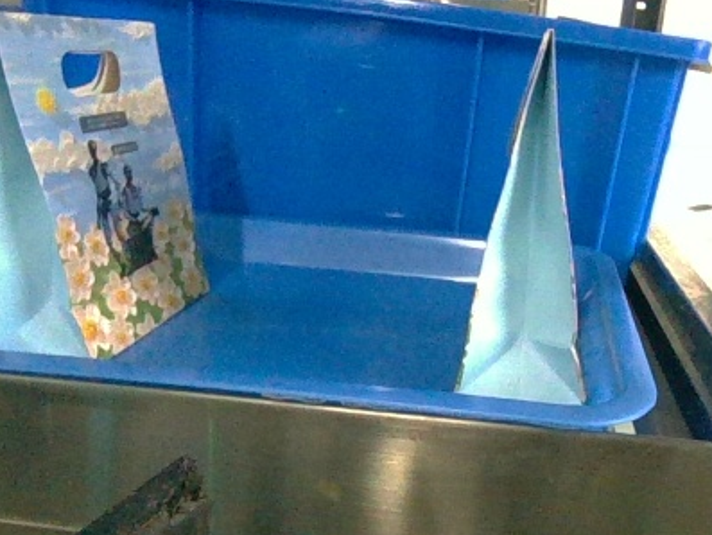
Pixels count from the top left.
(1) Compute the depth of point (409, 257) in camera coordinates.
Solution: 49.7 centimetres
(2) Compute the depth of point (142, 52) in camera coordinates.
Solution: 40.6 centimetres
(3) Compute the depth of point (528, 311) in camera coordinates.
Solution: 30.5 centimetres
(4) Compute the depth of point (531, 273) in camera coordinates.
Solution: 30.1 centimetres
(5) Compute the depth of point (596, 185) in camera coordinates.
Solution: 47.4 centimetres
